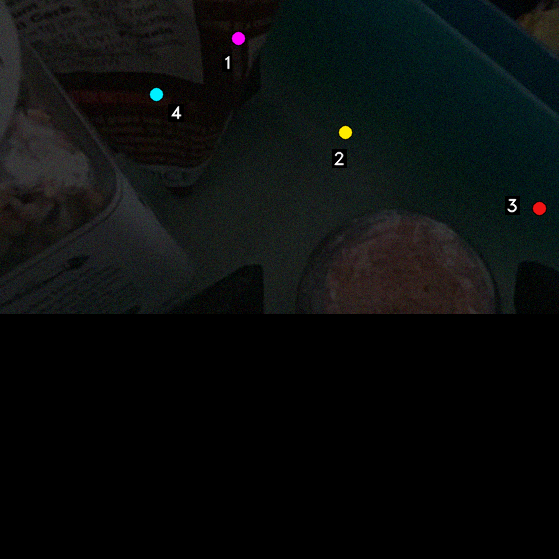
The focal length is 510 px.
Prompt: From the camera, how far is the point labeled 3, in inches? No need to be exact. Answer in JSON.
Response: {"value_in": 4}

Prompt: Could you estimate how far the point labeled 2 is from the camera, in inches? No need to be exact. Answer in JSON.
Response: {"value_in": 6}

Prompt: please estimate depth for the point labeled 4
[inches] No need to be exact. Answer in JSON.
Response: {"value_in": 5}

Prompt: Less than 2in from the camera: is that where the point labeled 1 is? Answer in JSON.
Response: {"value": false}

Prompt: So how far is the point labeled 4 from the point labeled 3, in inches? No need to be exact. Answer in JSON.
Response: {"value_in": 4}

